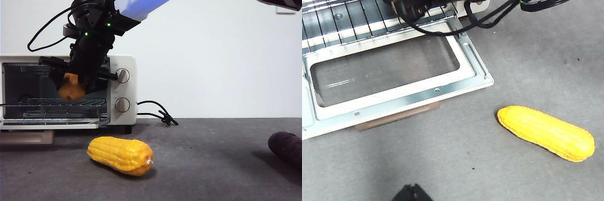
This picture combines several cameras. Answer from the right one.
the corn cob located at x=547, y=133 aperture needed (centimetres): 4.5
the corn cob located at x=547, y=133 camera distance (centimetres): 40.8
